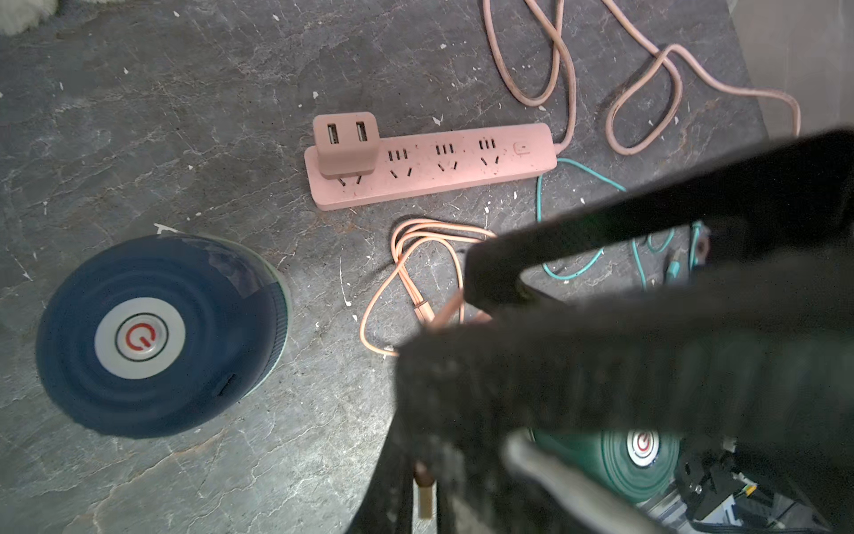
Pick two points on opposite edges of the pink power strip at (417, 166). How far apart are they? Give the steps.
Real span ≈ 22.5 cm
Edges: (308, 179), (554, 152)
Span in pixels = √((554 - 308)² + (179 - 152)²) = 247 px
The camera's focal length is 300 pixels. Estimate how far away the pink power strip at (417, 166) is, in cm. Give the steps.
Distance from the camera = focal length × real span / span in pixels = 300 × 22.5 / 247 = 27.3 cm
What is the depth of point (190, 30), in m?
0.237
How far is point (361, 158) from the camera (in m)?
0.200
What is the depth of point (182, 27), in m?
0.235
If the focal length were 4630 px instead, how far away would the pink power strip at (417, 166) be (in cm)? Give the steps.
Distance from the camera = focal length × real span / span in pixels = 4630 × 22.5 / 247 = 421.8 cm
